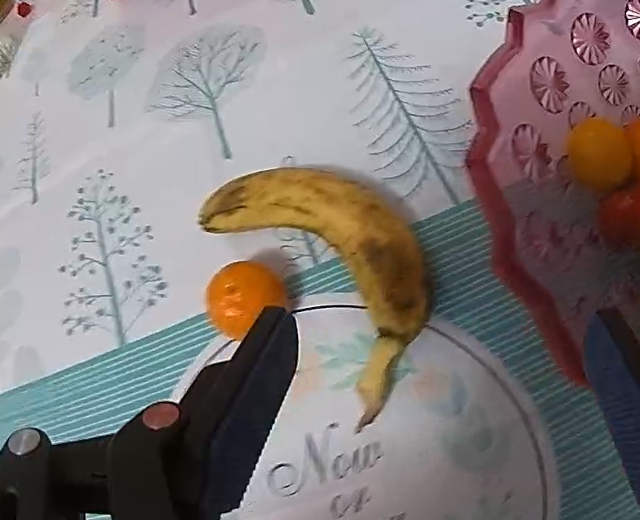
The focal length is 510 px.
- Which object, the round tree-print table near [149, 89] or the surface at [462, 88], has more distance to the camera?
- the round tree-print table near [149, 89]
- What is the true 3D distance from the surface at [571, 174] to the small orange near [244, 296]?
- 0.167 m
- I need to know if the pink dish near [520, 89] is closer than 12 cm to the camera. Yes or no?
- no
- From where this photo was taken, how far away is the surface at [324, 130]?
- 0.298 m
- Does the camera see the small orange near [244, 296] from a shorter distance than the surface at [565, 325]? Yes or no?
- no
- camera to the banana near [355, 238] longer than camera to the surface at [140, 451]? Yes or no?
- yes
